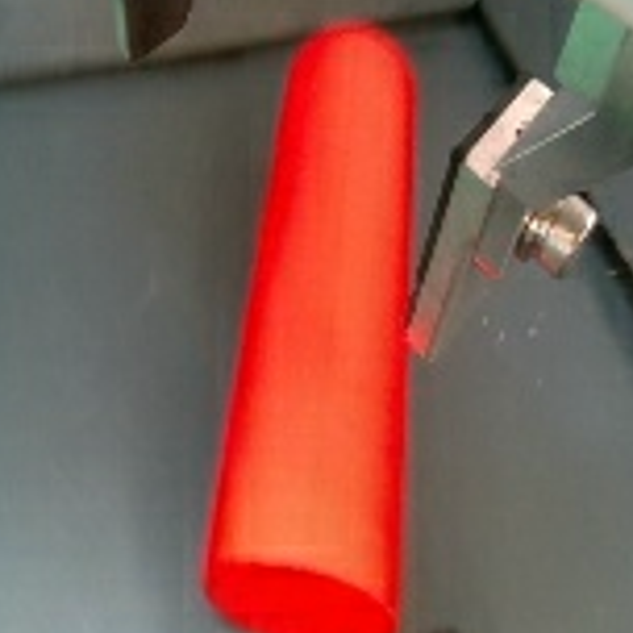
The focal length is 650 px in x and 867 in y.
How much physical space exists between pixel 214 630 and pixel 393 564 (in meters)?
0.06

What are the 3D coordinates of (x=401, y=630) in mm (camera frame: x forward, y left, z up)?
(194, -24, -68)

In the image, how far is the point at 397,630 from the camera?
0.19 meters

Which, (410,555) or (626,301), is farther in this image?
(626,301)

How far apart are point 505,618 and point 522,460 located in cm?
4.1

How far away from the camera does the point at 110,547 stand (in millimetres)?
190

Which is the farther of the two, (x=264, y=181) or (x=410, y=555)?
(x=264, y=181)

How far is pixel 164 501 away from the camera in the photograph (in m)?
0.20

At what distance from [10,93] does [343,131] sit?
0.16 m

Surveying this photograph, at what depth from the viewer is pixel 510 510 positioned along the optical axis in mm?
216

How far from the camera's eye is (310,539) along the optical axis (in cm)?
14.1

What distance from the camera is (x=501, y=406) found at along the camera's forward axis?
9.14 inches

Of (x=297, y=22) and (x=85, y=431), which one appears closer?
(x=85, y=431)

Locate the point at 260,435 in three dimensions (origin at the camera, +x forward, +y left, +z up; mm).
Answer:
(155, 14, -21)

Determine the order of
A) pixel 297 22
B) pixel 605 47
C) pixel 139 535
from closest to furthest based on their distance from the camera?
pixel 605 47 < pixel 139 535 < pixel 297 22

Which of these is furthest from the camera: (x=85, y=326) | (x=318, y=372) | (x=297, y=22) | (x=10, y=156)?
(x=297, y=22)

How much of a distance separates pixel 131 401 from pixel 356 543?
0.324 ft

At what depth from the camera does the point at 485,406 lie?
0.758 ft

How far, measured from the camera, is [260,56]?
29.6cm

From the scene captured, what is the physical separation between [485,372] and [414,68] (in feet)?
0.41

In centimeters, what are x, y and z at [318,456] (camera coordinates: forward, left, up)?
(15.0, 0.0, -2.4)

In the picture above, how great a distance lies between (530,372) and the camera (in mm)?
240

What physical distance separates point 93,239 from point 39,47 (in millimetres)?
76
